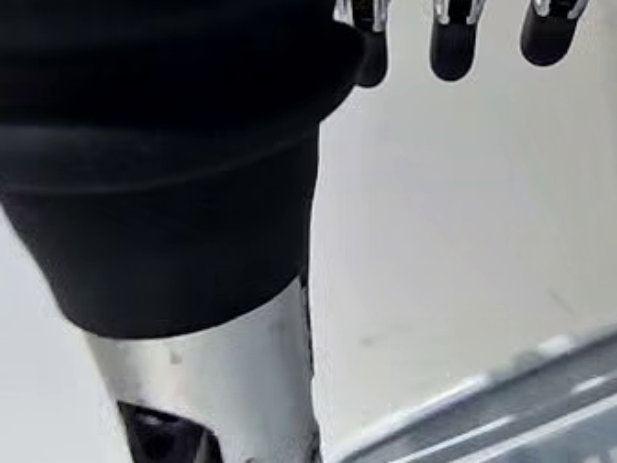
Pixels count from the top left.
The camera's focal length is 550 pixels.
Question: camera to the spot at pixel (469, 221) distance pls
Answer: Roughly 60.2 cm from the viewpoint.

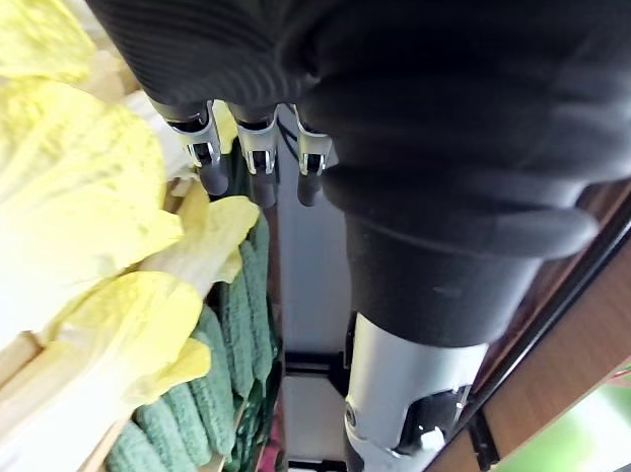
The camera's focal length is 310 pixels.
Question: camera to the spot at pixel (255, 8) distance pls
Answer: Roughly 6.2 cm from the viewpoint.

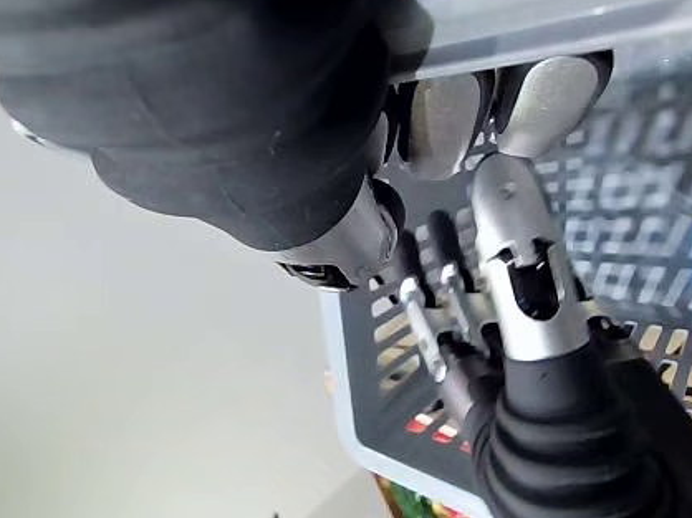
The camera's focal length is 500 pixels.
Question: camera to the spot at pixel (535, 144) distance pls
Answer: Roughly 10.3 cm from the viewpoint.

